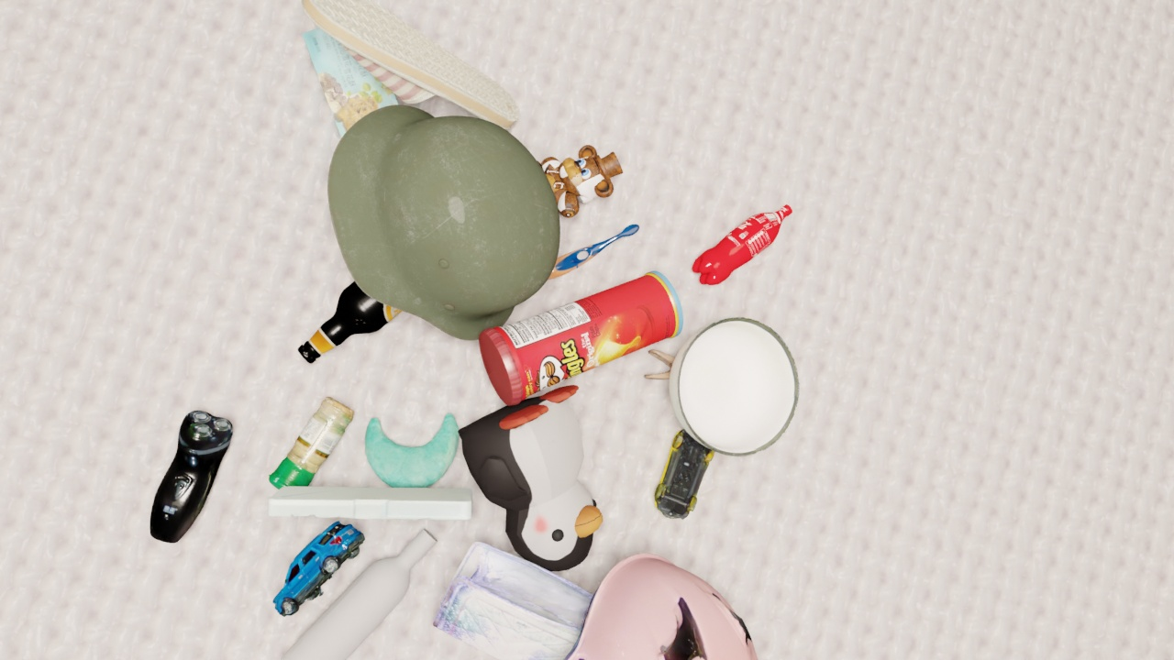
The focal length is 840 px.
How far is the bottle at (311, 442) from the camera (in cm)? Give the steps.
Endpoints: (340, 402), (279, 488)
True span ≈ 11.6 cm
Apparent span = √((340 - 279)² + (488 - 402)²) = 105 px
Distance = focal length · true span / apparent span = 840 · 11.6 / 105 = 92.8 cm
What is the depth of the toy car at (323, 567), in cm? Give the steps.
Endpoints: (354, 526), (276, 610)
True span ≈ 12.1 cm
Apparent span = √((354 - 276)² + (610 - 526)²) = 115 px
Distance = focal length · true span / apparent span = 840 · 12.1 / 115 = 88.4 cm
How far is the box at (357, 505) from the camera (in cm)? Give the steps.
Endpoints: (269, 501), (472, 505)
True span ≈ 21.1 cm
Apparent span = √((472 - 269)² + (505 - 501)²) = 203 px
Distance = focal length · true span / apparent span = 840 · 21.1 / 203 = 87.3 cm
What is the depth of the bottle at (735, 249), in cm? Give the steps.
Endpoints: (699, 279), (791, 208)
True span ≈ 13.9 cm
Apparent span = √((791 - 699)² + (279 - 208)²) = 116 px
Distance = focal length · true span / apparent span = 840 · 13.9 / 116 = 100.7 cm
